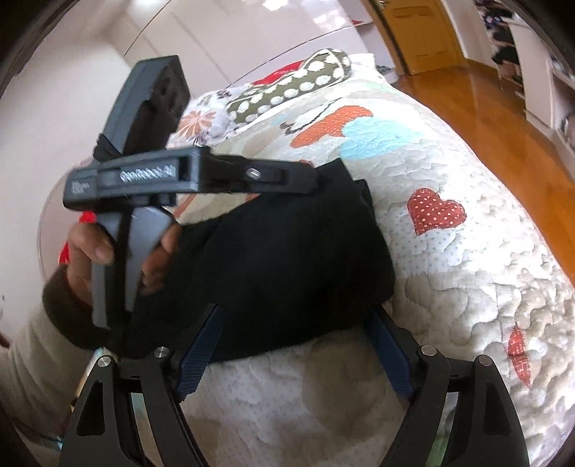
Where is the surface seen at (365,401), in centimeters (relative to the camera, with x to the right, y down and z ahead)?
(3.7, 7.8, 8.8)

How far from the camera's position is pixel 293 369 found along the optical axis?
4.62 inches

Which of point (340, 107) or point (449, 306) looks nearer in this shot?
point (449, 306)

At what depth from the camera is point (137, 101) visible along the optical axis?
0.092 meters

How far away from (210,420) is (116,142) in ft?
0.649

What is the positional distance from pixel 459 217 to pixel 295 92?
59.8 centimetres

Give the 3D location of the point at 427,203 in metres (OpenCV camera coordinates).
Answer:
(0.100, -0.033, 0.140)

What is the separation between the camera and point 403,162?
17.6cm

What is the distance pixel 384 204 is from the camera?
0.159 metres

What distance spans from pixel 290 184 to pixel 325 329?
3.61 inches

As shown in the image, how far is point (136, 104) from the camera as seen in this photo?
92 mm

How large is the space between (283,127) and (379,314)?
1.289 feet

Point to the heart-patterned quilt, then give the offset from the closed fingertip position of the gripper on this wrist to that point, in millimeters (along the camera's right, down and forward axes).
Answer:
[467, 287], offset (97, -14, -34)

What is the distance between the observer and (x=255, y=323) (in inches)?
5.38

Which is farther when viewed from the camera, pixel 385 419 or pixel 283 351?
pixel 283 351

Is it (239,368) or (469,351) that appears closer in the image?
(469,351)

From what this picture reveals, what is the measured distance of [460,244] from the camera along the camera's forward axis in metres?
0.112

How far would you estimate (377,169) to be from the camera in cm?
18.6
